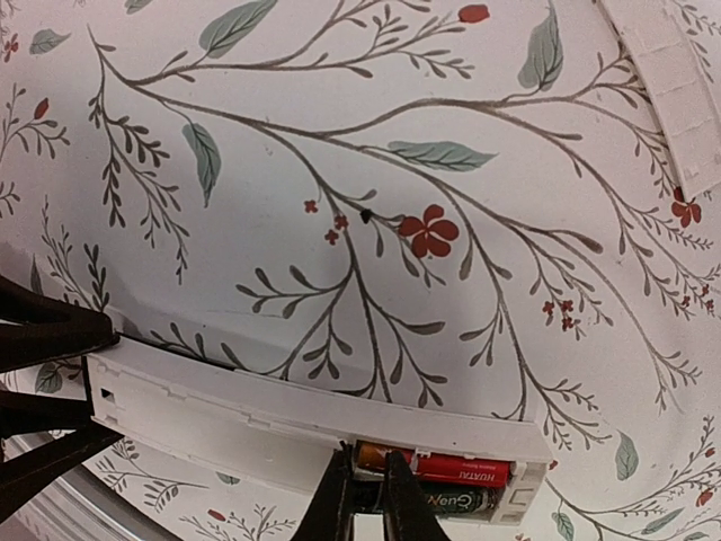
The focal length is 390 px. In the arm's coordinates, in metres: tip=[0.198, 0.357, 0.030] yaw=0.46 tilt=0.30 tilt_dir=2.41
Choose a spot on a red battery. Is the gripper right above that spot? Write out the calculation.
Red battery: at (442, 468)
Where the gripper would land: (367, 464)
Gap right in the picture ≈ 0.021 m
Gap up in the picture ≈ -0.001 m
Picture right, in the arm's axes = (cos(yaw), sin(yaw)) = (cos(0.46), sin(0.46)) = (0.896, 0.444)
Picture up, in the arm's axes = (-sin(yaw), cos(yaw)) = (-0.444, 0.896)
Move = gap right × picture right + gap up × picture up = 0.021 × (0.896, 0.444) + (-0.001) × (-0.444, 0.896) = (0.019, 0.008) m
Goal = tip + move = (0.198, 0.357) + (0.019, 0.008) = (0.217, 0.365) m
Distance to move = √(0.019² + 0.008²) = 0.021 m
Lined up (within 0.02 m)? 0.021 ≥ 0.02, so no
